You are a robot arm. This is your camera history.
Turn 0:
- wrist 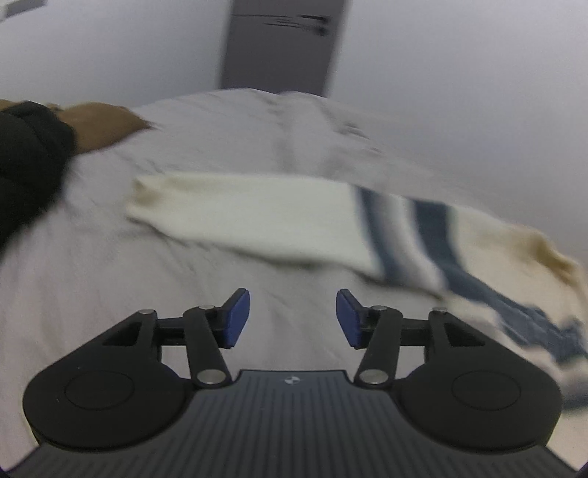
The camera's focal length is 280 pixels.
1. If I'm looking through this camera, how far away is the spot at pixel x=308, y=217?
Estimated at 31.6 cm.
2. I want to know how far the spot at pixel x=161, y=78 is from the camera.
Estimated at 139.7 cm.
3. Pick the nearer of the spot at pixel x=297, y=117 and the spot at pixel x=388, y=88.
Pretty sure it's the spot at pixel x=297, y=117.
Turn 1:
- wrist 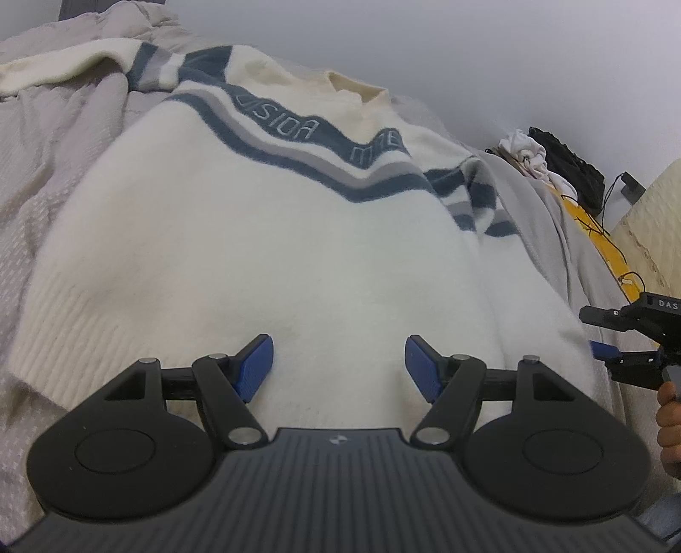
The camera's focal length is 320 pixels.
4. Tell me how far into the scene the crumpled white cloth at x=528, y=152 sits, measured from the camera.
Roughly 102.9 cm from the viewpoint.
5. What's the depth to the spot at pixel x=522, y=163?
Close to 104.7 cm.
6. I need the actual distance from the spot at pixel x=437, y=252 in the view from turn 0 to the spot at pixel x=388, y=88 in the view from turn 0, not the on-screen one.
Around 97.2 cm, point to point.
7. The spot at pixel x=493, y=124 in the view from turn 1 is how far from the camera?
The camera is 115.8 cm from the spot at pixel x=493, y=124 in the view from turn 1.
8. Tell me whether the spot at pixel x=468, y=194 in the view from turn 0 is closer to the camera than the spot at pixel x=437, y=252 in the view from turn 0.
no
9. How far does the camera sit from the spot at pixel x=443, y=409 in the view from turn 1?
7.2 cm from the camera.
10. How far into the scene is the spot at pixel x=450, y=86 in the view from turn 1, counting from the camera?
It's 108.8 cm away.
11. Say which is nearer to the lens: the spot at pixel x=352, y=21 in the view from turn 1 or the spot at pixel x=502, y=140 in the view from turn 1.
The nearer one is the spot at pixel x=352, y=21 in the view from turn 1.
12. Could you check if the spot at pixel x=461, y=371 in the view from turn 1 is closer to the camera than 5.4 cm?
no
